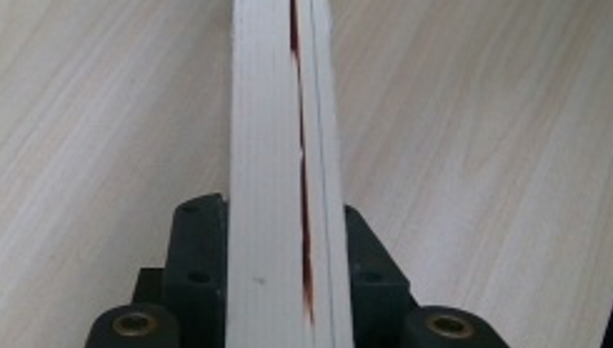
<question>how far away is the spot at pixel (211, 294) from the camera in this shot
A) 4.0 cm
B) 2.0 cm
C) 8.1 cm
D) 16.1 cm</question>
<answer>C) 8.1 cm</answer>
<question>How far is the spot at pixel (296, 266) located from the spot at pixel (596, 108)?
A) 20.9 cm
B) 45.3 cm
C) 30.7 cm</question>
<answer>A) 20.9 cm</answer>
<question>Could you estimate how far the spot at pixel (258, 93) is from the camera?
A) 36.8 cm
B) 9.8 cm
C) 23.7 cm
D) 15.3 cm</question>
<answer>B) 9.8 cm</answer>
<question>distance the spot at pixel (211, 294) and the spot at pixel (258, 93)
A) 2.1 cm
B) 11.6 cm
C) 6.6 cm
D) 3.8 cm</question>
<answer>D) 3.8 cm</answer>
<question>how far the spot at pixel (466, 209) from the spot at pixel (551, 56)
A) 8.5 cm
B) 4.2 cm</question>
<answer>A) 8.5 cm</answer>
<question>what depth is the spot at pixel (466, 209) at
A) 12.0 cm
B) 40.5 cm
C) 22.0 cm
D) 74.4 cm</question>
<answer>C) 22.0 cm</answer>
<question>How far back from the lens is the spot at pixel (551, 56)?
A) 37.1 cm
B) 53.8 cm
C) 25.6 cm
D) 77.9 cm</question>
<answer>C) 25.6 cm</answer>
